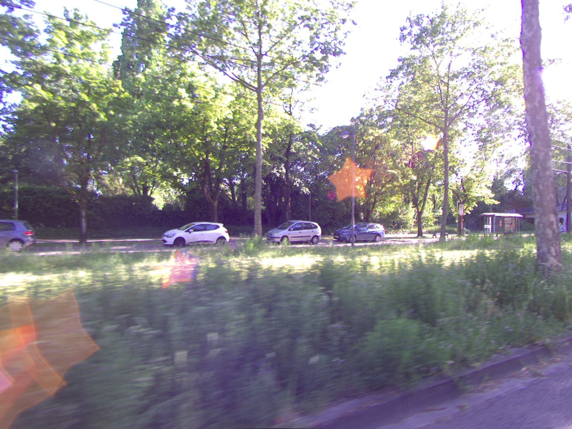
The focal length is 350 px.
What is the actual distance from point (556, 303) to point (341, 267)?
2.98m

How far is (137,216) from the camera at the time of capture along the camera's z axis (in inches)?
1182

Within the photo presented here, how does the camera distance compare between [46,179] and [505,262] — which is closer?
[505,262]

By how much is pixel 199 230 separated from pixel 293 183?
16.0 m

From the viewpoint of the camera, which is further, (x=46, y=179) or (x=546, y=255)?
(x=46, y=179)

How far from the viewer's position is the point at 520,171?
74.7m

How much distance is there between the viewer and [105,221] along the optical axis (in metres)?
28.7

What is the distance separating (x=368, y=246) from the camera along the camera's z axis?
1659 cm

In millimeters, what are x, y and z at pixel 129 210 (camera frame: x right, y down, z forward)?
(-13185, -321, 29569)

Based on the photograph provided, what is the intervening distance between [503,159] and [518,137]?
55464 millimetres

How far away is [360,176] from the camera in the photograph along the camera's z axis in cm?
3241

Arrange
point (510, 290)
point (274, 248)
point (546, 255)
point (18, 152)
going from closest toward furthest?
point (510, 290)
point (546, 255)
point (274, 248)
point (18, 152)

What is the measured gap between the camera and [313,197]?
36656 millimetres

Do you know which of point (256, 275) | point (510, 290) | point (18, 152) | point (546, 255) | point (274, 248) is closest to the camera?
point (256, 275)

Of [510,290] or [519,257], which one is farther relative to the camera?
[519,257]

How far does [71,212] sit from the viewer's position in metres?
27.3

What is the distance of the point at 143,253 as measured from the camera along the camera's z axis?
12.0 m

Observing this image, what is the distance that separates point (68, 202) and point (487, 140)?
35335mm

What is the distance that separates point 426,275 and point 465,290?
675 millimetres

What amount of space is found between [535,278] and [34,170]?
37927 millimetres

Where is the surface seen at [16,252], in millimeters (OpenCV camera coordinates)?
(-8173, 1107, 10549)

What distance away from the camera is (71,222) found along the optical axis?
89.6 feet

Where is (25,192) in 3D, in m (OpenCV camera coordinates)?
(-18.90, -1.51, 25.28)
